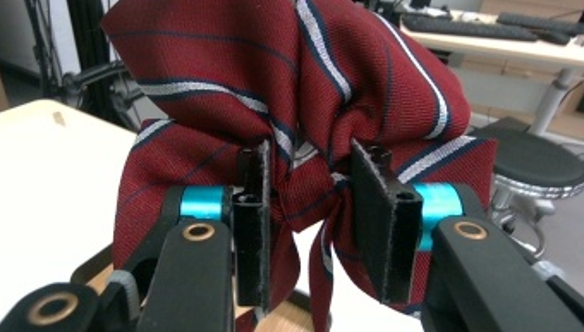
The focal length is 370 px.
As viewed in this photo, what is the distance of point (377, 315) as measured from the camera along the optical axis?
0.33m

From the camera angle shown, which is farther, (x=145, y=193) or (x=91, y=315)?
(x=145, y=193)

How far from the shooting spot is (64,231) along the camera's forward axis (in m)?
0.37

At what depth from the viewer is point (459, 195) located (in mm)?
85

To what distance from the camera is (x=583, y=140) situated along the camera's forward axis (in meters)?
2.15

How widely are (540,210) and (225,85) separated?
168.7cm

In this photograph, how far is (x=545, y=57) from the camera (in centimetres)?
114.4

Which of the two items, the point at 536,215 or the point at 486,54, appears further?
the point at 536,215

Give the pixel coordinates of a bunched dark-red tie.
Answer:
[285, 62]

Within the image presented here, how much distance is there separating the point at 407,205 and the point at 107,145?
552 millimetres

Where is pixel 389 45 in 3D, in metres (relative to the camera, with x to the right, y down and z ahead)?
(0.028, -0.034, 0.108)

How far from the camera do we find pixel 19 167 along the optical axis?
447 millimetres

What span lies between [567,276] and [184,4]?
5.146 feet

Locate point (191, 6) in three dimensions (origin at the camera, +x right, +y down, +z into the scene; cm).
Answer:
(-2.9, -4.6, 10.4)

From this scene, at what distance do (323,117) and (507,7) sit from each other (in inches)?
90.18

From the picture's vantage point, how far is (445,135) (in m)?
0.12

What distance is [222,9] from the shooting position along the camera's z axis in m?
0.10

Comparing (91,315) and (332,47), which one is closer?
(91,315)
